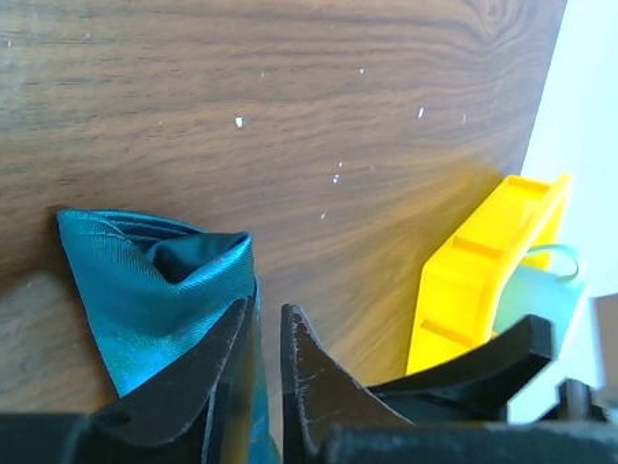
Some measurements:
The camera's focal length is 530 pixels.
Please give distance of the surface at <379, 455> from the surface at <193, 82>. [inches] A rough figure will do.
=> 6 inches.
Depth reading at the surface at <397, 13> in inches? A rough figure will do.
=> 10 inches.
What's the depth of the surface at <570, 314> in this frame in inches? A rough figure will do.
=> 20 inches.
Depth of the surface at <193, 82> minus depth of the surface at <379, 455> in inches? A rough figure will do.
=> 5 inches.
What's the depth to the surface at <19, 47> in inches? A rough figure will do.
=> 5 inches.
Tell me the distance from the viewpoint to the surface at <144, 52>. [inches] A rough figure will do.
=> 6 inches.
please estimate depth for the surface at <248, 148>
[inches] A rough figure will do.
=> 8 inches.
How much is the distance from the surface at <248, 148> to the surface at <397, 13> in inches? A rough figure will do.
=> 5 inches.
